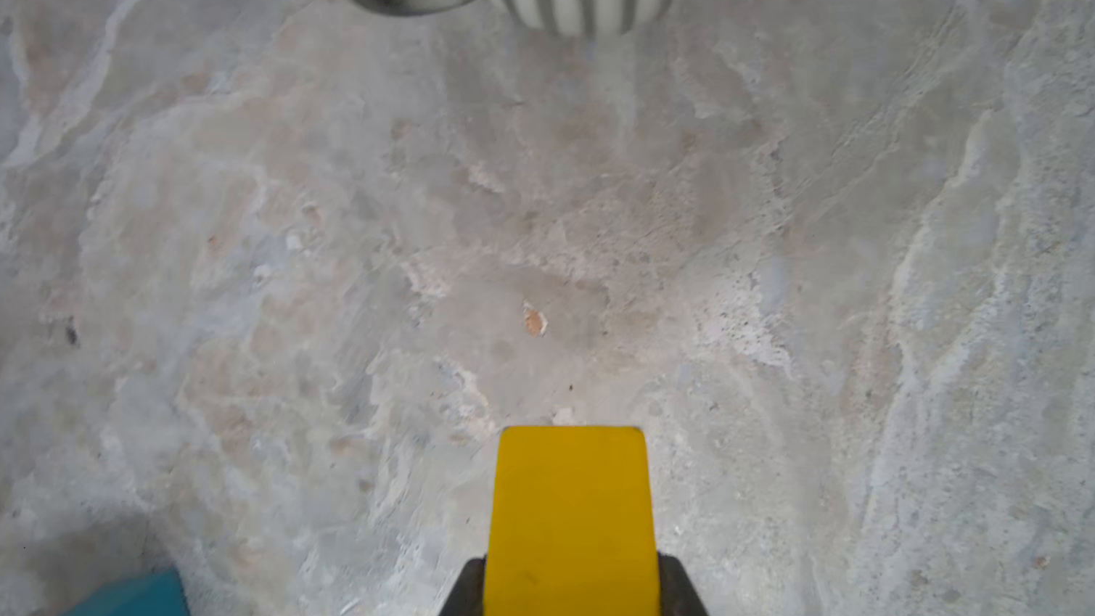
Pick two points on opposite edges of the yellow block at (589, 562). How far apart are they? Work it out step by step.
Actual size ≈ 2.9 cm
Edges: (487, 561), (657, 564)
Size in pixels = √((657 − 487)² + (564 − 561)²) = 170 px
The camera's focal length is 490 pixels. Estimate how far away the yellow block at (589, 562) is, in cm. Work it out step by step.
Depth = focal length × actual size / size in pixels = 490 × 2.9 / 170 = 8.4 cm
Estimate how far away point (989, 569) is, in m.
0.179
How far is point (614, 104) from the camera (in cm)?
17.6
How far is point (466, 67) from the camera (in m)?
0.177
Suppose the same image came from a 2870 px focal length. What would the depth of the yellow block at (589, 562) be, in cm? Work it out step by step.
Depth = focal length × actual size / size in pixels = 2870 × 2.9 / 170 = 49.0 cm
